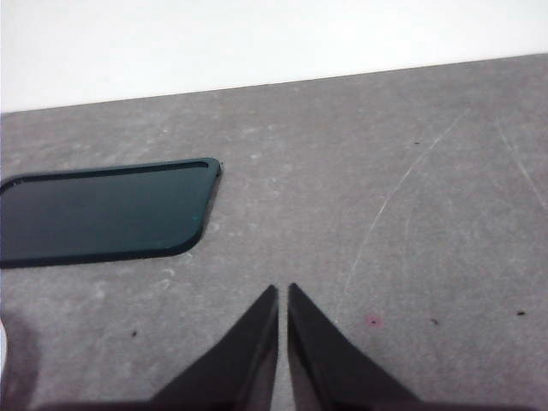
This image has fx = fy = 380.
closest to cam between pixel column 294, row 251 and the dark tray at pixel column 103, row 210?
Pixel column 294, row 251.
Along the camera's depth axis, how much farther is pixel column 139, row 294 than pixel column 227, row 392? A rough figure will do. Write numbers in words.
Twenty-two centimetres.
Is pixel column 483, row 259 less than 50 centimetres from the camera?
Yes.
